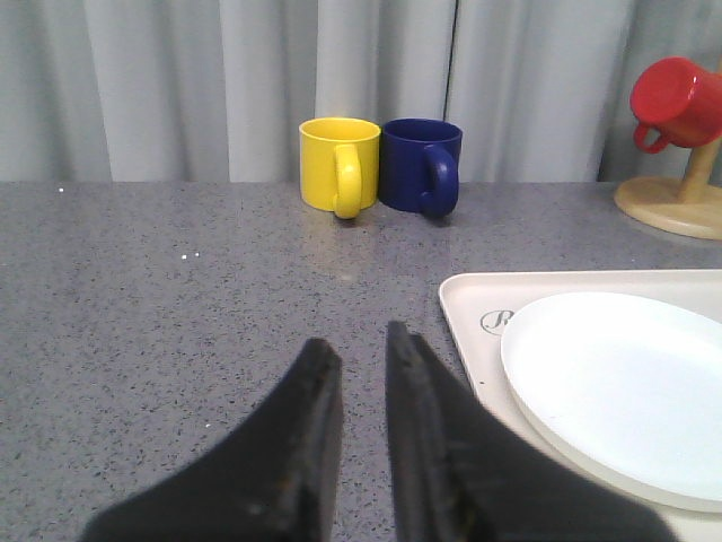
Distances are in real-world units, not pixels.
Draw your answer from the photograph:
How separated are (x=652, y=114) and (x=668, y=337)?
0.765 feet

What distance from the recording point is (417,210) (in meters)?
0.603

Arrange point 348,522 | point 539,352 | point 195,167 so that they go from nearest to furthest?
point 348,522
point 539,352
point 195,167

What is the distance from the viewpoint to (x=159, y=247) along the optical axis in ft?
1.707

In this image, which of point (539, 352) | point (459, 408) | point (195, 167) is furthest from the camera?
point (195, 167)

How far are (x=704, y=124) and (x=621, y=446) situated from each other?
13.64 inches

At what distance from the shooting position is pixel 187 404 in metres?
0.342

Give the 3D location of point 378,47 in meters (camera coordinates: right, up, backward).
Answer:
(0.019, 0.224, -0.628)

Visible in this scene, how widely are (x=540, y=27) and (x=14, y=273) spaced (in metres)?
0.581

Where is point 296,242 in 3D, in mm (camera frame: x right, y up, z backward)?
(-64, 3, -536)

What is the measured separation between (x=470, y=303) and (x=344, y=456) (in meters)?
0.183

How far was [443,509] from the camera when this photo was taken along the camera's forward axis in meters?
0.071

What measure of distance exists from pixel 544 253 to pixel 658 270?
0.096 m

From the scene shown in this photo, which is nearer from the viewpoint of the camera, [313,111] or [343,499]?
[343,499]

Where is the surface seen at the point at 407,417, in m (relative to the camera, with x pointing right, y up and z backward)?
(0.008, -0.030, -0.096)

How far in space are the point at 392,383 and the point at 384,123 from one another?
578 millimetres

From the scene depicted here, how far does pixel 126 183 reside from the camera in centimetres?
65.7

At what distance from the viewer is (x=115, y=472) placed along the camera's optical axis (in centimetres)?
29.7

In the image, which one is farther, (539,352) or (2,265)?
(2,265)

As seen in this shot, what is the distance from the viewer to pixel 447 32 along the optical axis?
23.69 inches

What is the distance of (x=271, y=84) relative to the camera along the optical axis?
626 mm

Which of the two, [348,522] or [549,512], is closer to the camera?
[549,512]

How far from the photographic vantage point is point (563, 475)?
68 millimetres
